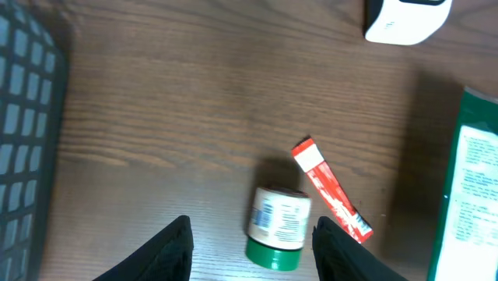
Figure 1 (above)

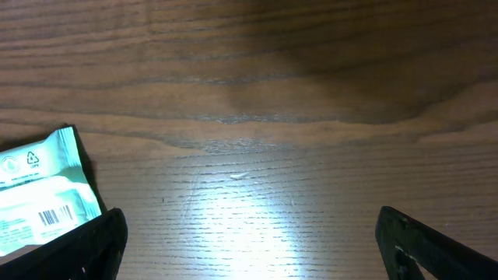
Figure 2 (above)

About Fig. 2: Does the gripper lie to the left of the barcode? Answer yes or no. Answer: No.
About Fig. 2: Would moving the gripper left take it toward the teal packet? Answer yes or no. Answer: Yes.
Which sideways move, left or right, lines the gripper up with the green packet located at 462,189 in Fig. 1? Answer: Right.
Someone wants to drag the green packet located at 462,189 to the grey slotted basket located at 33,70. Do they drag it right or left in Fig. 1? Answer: Left.
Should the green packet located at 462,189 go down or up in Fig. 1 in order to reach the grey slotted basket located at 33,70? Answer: Up.
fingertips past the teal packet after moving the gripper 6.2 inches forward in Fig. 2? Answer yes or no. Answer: Yes.
